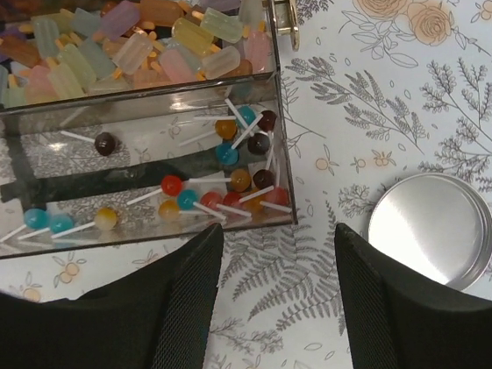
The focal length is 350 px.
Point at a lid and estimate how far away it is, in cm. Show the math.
Location: (431, 223)
Edges: (382, 197), (491, 252)
Apparent size = sqrt((491 - 382)^2 + (252 - 197)^2) = 122 px
True size ≈ 8.7 cm
Distance = focal length * true size / apparent size = 350 * 8.7 / 122 = 25.0 cm
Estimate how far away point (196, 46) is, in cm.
23.1
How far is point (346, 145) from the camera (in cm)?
24.1
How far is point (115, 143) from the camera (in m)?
0.23
